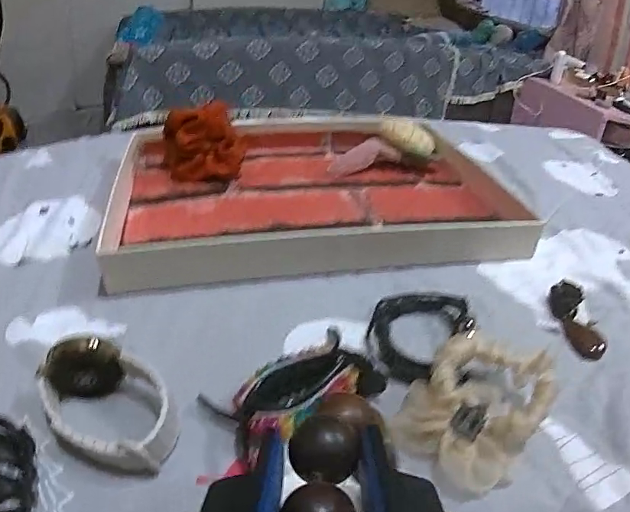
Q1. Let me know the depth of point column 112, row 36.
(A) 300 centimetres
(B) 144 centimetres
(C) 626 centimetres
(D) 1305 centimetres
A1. A

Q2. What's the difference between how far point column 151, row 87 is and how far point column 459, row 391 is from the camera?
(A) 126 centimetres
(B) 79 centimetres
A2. A

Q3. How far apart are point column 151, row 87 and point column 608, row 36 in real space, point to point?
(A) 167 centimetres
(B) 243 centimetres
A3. B

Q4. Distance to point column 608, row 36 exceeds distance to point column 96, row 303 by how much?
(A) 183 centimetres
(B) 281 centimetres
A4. A

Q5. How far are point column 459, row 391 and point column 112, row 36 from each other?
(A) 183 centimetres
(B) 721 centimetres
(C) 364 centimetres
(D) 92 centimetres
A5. C

